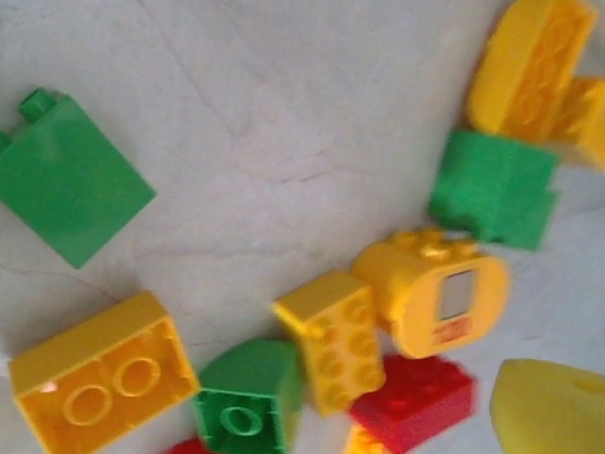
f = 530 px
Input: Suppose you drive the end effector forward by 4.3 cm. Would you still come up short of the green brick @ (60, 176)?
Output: yes
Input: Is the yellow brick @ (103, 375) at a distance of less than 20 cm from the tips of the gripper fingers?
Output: yes
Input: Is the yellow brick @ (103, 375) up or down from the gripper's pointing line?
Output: down
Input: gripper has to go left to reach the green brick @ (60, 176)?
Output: yes
